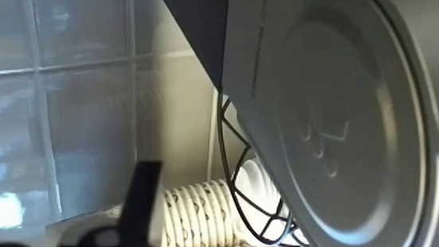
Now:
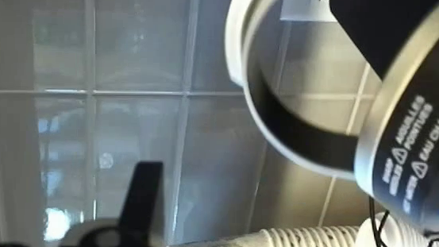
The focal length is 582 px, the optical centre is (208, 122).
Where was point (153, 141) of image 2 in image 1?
[14, 123]
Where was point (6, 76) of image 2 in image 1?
out of view
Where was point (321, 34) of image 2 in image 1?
out of view
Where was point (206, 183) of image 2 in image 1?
[81, 156]
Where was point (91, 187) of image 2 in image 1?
out of view
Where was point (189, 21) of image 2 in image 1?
out of view
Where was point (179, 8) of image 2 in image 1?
out of view
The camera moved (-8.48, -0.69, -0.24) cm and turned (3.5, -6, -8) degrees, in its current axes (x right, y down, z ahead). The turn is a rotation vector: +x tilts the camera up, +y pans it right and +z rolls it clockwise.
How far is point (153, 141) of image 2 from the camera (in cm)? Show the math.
In image 1: (14, 123)
Lens distortion: small
With the camera's turn undone = (14, 123) rotated by (-3.5, 6, 8) degrees = (79, 136)
Parallax in x = 79 - 153 = -74 px
Pixels from centre = 79 - 208 = -129 px
Depth = (focal length × move right - pixels from centre × move ahead) / parallax = (582 × (-8.48) - (-129) × (-0.24)) / (-74) = (-4935.36 - 30.96) / (-74) = -4966.32 / (-74) = 67.1 cm
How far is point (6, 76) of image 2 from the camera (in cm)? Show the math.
In image 1: out of view, so can't triangulate
Depth by eye ≈ 59.0 cm
